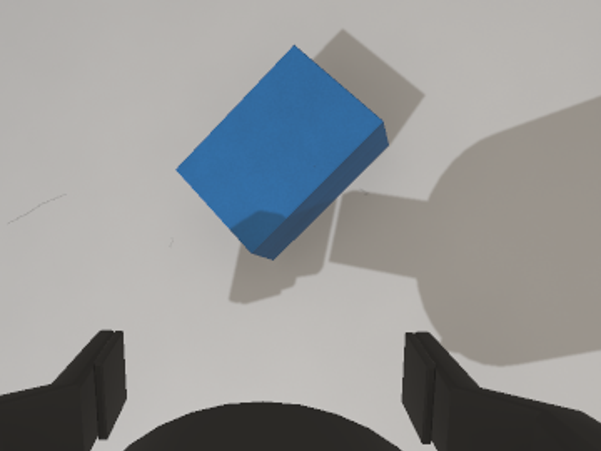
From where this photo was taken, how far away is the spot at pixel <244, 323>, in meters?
0.176 meters

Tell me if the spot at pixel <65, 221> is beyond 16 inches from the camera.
no

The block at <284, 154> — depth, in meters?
0.156 meters

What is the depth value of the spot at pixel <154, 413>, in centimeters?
17.9 centimeters

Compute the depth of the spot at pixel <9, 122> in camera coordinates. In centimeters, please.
21.3 centimeters

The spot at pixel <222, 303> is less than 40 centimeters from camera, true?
yes

